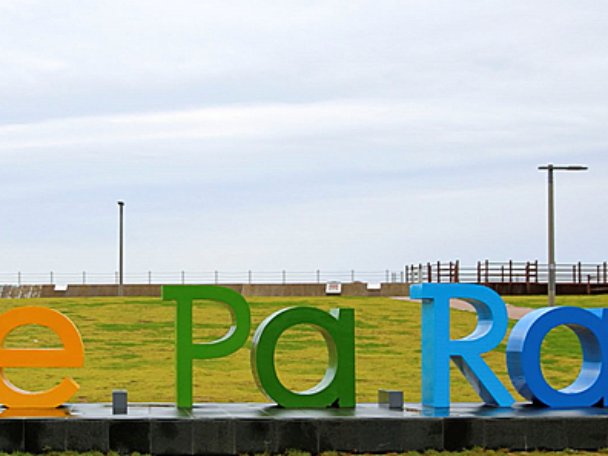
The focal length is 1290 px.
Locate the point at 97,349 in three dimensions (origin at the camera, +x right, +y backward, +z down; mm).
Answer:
(-6073, -37491, 3571)

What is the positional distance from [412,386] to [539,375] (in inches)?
309

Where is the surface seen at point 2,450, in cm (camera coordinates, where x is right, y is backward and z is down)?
(-465, -1944, 343)

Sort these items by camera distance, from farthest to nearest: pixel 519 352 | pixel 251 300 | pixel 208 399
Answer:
pixel 251 300
pixel 208 399
pixel 519 352

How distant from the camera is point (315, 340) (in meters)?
39.7

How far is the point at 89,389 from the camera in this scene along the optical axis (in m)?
28.8

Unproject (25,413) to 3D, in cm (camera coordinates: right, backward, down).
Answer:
(-441, -2002, 294)

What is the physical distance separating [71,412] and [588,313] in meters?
8.93

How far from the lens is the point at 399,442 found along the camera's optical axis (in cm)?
2023

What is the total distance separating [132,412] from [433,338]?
522 cm

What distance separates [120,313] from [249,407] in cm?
2613

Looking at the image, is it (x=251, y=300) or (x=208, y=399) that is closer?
(x=208, y=399)

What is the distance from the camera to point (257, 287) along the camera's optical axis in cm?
7145

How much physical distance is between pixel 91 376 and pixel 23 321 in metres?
11.1

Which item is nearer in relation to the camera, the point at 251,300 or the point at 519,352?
the point at 519,352

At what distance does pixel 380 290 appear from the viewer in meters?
69.7

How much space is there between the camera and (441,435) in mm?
20363

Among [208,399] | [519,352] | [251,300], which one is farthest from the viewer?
[251,300]

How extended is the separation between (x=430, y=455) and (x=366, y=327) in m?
22.4

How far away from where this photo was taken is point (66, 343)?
66.1 feet

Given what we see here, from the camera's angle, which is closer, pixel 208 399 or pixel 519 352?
pixel 519 352

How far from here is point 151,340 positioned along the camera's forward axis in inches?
1563

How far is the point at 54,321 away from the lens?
67.4 ft
